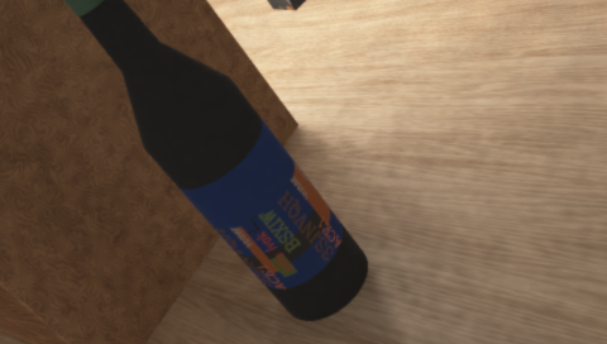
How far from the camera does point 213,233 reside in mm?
740

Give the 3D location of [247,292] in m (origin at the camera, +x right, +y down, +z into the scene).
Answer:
(-0.048, 0.103, 0.662)

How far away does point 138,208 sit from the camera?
0.680 meters

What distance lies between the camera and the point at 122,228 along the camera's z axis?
2.195 ft

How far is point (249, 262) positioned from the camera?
0.565 meters

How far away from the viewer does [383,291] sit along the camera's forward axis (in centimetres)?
57.7

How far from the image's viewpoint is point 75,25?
633 millimetres

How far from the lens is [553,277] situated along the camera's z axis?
19.99 inches

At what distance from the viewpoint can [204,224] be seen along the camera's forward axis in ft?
2.403

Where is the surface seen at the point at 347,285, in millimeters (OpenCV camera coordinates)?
(32, 84, 582)

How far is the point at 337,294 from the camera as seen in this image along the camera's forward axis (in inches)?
22.84
